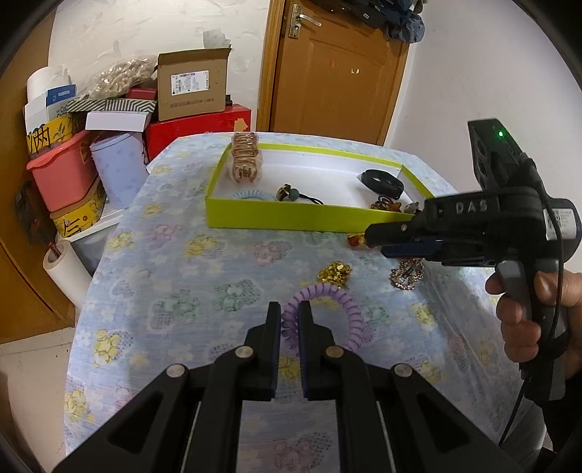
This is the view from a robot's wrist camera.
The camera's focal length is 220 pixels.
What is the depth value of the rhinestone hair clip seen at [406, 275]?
I'd estimate 0.188 meters.
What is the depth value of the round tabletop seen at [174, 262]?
I'd estimate 0.171 meters.
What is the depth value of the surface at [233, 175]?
I'd estimate 0.234 meters.
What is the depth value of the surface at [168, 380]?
I'd estimate 0.059 meters.
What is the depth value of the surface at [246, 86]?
I'd estimate 0.771 meters.
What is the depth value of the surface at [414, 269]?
I'd estimate 0.192 meters.
